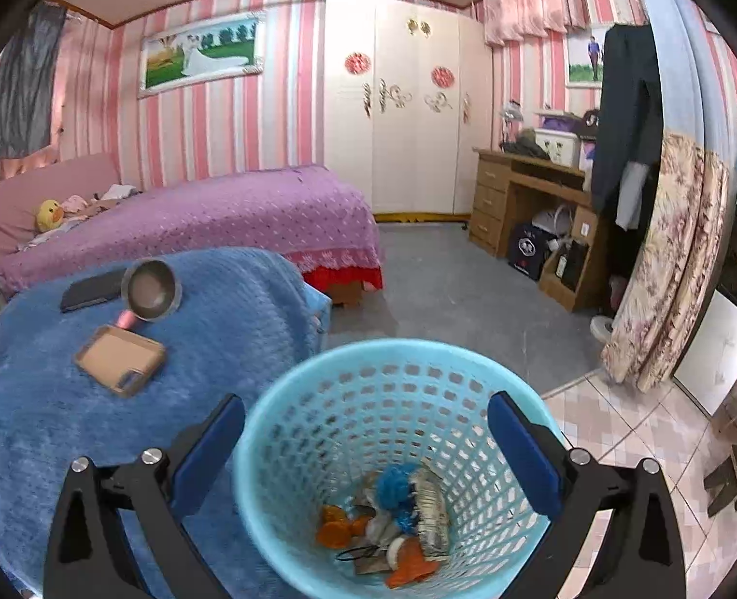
Prompt: Judging from the image, how far is pixel (520, 181) from the blue basket near (316, 372)? (Unit: inches) Roughly is fine. Answer in JSON.
Response: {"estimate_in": 72}

Prompt: how far away is the trash near (388, 526) from the camera in this shot
(Unit: inches) Roughly is fine. Answer in JSON.
Response: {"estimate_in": 11}

Prompt: Looking at this photo, what's the depth of pixel (520, 181)? (Unit: inches) Roughly is fine. Answer in JSON.
Response: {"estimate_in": 62}

Prompt: Measure how far the trash near (388, 526) and pixel (266, 164) are from each other. (Unit: inches) Roughly is fine. Answer in JSON.
Response: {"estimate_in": 117}

Prompt: What is the distance between the camera and the blue basket near (316, 372)? (Unit: inches) Roughly is fine. Answer in JSON.
Response: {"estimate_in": 10}

Prompt: 16 inches — is pixel (295, 452) closer than that to the camera? Answer in JSON.
Response: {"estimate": true}

Prompt: Give me the range from the camera to pixel (266, 164). (Unit: inches) Roughly is fine. Answer in JSON.
Response: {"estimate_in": 102}

Prompt: Say whether pixel (209, 79) is located less than 35 inches from the camera that shot this. Answer in JSON.
Response: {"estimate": false}

